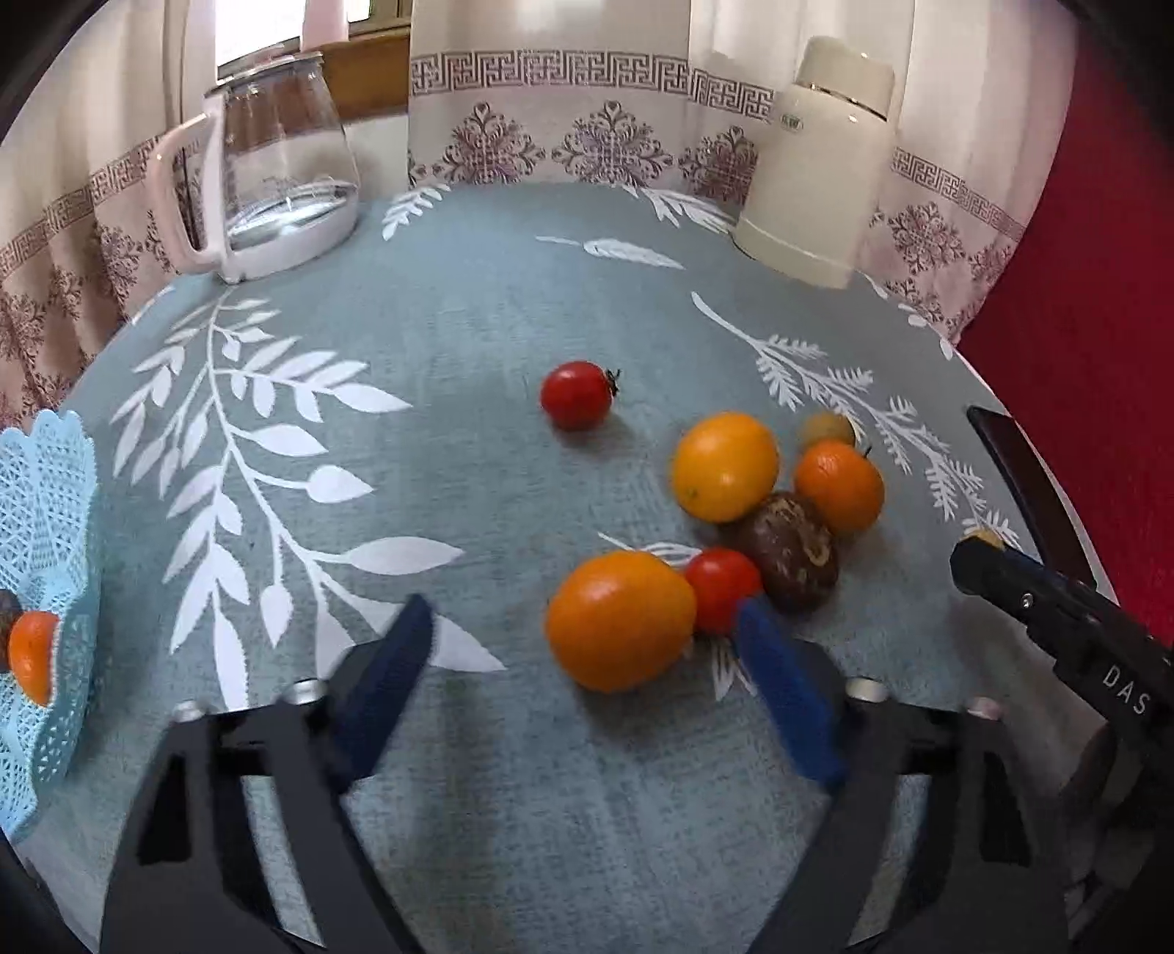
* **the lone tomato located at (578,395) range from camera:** 18 centimetres
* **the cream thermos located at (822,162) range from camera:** 27 centimetres
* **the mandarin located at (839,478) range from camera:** 15 centimetres
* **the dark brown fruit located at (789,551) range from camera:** 13 centimetres
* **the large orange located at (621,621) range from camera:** 11 centimetres
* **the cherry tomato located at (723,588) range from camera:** 13 centimetres
